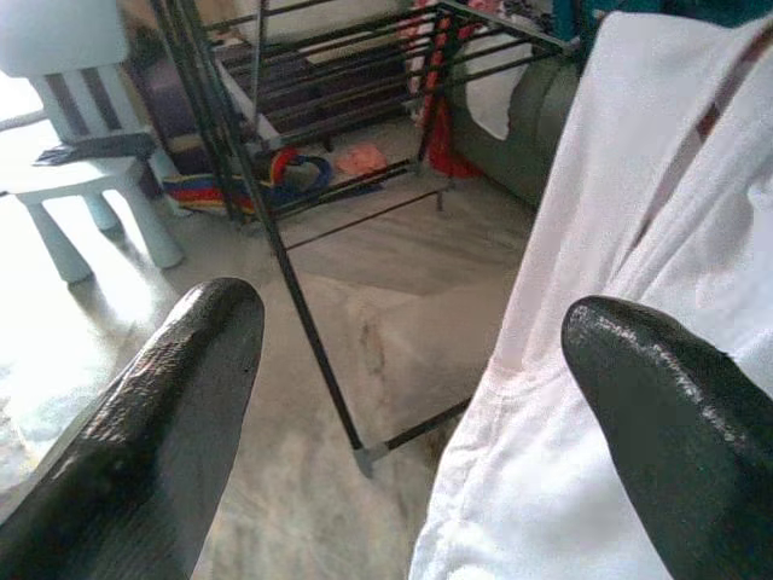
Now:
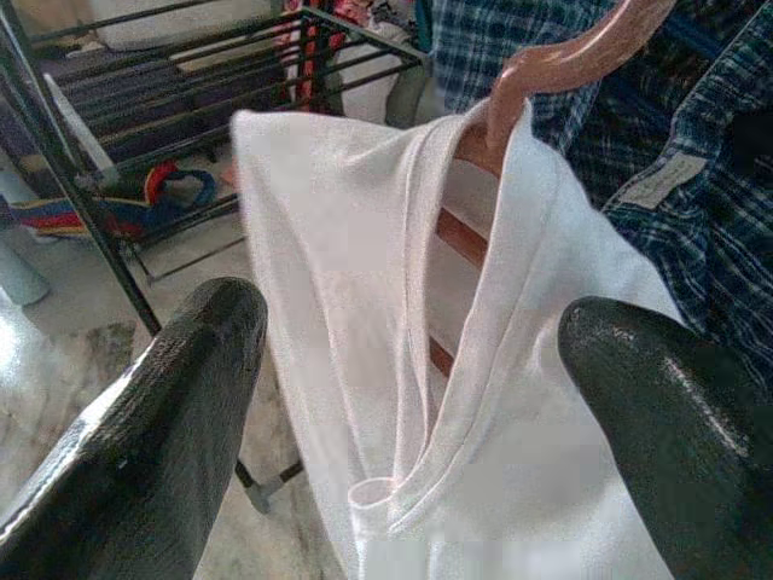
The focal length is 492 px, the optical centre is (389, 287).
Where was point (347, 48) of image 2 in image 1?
[478, 39]
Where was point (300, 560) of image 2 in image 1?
[399, 524]
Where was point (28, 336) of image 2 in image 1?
[165, 295]
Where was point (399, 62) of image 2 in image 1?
[529, 53]
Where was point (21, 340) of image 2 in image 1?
[159, 298]
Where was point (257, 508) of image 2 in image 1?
[362, 470]
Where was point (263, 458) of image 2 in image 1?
[369, 426]
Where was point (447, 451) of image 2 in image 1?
hidden
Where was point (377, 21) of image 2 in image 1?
[509, 14]
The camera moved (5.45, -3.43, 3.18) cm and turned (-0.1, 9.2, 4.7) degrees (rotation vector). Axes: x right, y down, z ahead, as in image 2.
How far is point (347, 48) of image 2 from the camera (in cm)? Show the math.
In image 1: (478, 39)
Lens distortion: small
With the camera's turn undone = (478, 39) rotated by (0.1, -9.2, -4.7) degrees = (378, 38)
Shift in x = 378 - 347 = 31 px
Pixels from centre = 378 - 389 = -11 px
Depth = (focal length * move right - pixels from centre * move ahead) / shift = (492 * 5.45 - (-11) * 3.18) / 31 = (2681.4 - (-34.98)) / 31 = 2716.38 / 31 = 87.6 cm
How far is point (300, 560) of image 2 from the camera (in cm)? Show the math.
In image 1: (399, 524)
Lens distortion: small
With the camera's turn undone = (399, 524) rotated by (0.1, -9.2, -4.7) degrees = (339, 526)
Shift in x = 339 - 300 = 39 px
Pixels from centre = 339 - 389 = -50 px
Depth = (focal length * move right - pixels from centre * move ahead) / shift = (492 * 5.45 - (-50) * 3.18) / 39 = (2681.4 - (-159)) / 39 = 2840.4 / 39 = 72.8 cm
